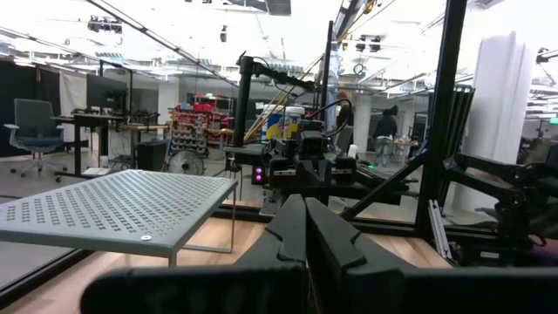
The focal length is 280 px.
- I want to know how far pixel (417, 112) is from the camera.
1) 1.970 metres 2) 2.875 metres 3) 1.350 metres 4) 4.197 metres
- 4) 4.197 metres
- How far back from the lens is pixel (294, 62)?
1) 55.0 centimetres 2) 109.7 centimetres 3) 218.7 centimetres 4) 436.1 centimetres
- 4) 436.1 centimetres
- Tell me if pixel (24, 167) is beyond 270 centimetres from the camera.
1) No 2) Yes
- 2) Yes
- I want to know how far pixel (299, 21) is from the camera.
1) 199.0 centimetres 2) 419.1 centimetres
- 2) 419.1 centimetres
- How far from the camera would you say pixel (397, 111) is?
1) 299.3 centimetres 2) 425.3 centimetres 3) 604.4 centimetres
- 2) 425.3 centimetres
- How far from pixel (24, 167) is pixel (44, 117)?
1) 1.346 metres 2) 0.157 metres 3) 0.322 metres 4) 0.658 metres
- 4) 0.658 metres
